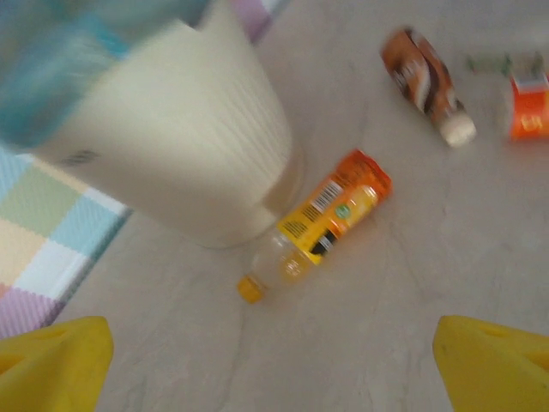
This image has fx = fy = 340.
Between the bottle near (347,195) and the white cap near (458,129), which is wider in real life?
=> the bottle
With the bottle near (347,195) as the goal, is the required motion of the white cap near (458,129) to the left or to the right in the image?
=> left
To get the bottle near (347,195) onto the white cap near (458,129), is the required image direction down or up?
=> up
